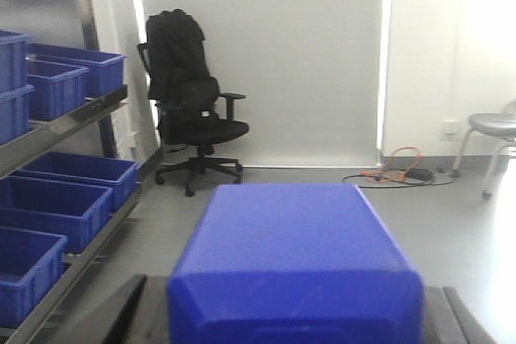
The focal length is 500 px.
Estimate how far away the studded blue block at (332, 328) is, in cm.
8.1
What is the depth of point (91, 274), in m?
2.212
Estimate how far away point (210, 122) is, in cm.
323.4
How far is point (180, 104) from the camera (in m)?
3.048
